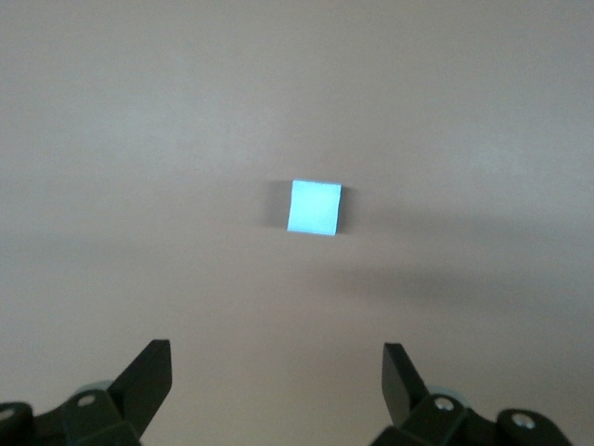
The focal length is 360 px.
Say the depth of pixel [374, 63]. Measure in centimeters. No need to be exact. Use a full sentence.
The distance between the lens and pixel [374, 63] is 47 centimeters.
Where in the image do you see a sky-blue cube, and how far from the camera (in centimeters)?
[316, 206], 43 centimeters
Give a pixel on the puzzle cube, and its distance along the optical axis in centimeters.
I don't see any puzzle cube in this image.
